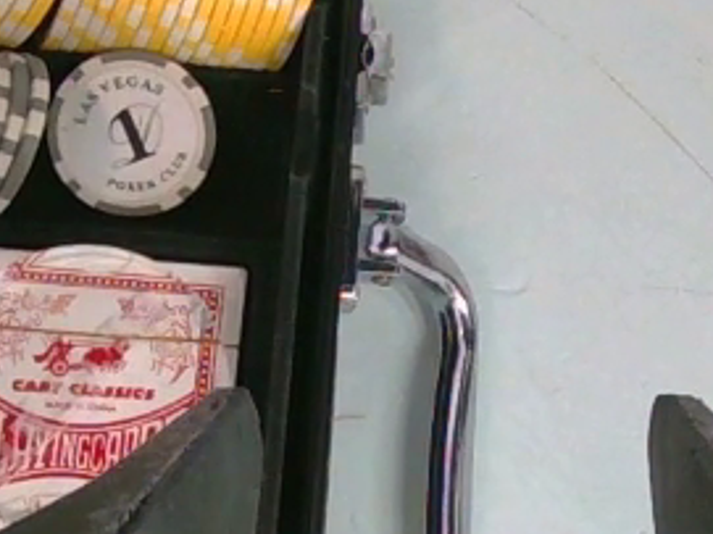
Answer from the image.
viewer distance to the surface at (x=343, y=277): 25.6 cm
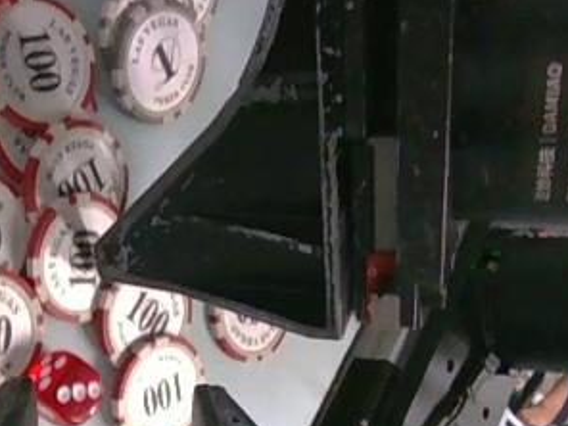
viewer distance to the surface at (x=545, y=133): 18.4 cm
